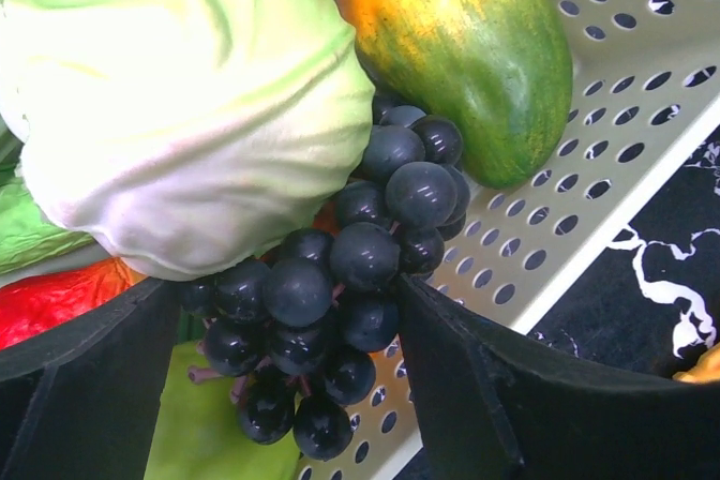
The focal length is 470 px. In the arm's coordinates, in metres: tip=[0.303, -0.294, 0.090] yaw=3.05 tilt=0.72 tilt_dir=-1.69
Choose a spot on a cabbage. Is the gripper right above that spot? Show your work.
Cabbage: at (179, 105)
Where the gripper would land: (285, 282)
Gap right in the picture ≈ -0.022 m
Gap up in the picture ≈ 0.050 m
Picture right, in the arm's axes = (cos(yaw), sin(yaw)) = (cos(3.05), sin(3.05)) = (-0.996, 0.091)
Picture up, in the arm's axes = (-sin(yaw), cos(yaw)) = (-0.091, -0.996)
Move = gap right * picture right + gap up * picture up = -0.022 * (-0.996, 0.091) + 0.050 * (-0.091, -0.996) = (0.017, -0.052) m
Goal = tip + move = (0.303, -0.294) + (0.017, -0.052) = (0.320, -0.346) m
Distance to move = sqrt(0.017^2 + (-0.052)^2) = 0.055 m
Lined up (within 0.02 m)? 0.055 >= 0.02, so no
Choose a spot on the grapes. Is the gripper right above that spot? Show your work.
Grapes: at (329, 276)
Where the gripper would land: (285, 282)
Gap right in the picture ≈ 0.011 m
Gap up in the picture ≈ 0.009 m
Picture right, in the arm's axes = (cos(yaw), sin(yaw)) = (cos(3.05), sin(3.05)) = (-0.996, 0.091)
Picture up, in the arm's axes = (-sin(yaw), cos(yaw)) = (-0.091, -0.996)
Move = gap right * picture right + gap up * picture up = 0.011 * (-0.996, 0.091) + 0.009 * (-0.091, -0.996) = (-0.012, -0.008) m
Goal = tip + move = (0.303, -0.294) + (-0.012, -0.008) = (0.291, -0.302) m
Distance to move = sqrt((-0.012)^2 + (-0.008)^2) = 0.014 m
Lined up (within 0.02 m)? 0.014 < 0.02, so yes
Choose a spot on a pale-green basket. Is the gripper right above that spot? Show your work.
Pale-green basket: at (597, 180)
Where the gripper would land: (285, 282)
Gap right in the picture ≈ 0.101 m
Gap up in the picture ≈ 0.033 m
Picture right, in the arm's axes = (cos(yaw), sin(yaw)) = (cos(3.05), sin(3.05)) = (-0.996, 0.091)
Picture up, in the arm's axes = (-sin(yaw), cos(yaw)) = (-0.091, -0.996)
Move = gap right * picture right + gap up * picture up = 0.101 * (-0.996, 0.091) + 0.033 * (-0.091, -0.996) = (-0.104, -0.024) m
Goal = tip + move = (0.303, -0.294) + (-0.104, -0.024) = (0.199, -0.318) m
Distance to move = sqrt((-0.104)^2 + (-0.024)^2) = 0.107 m
Lined up (within 0.02 m)? 0.107 >= 0.02, so no
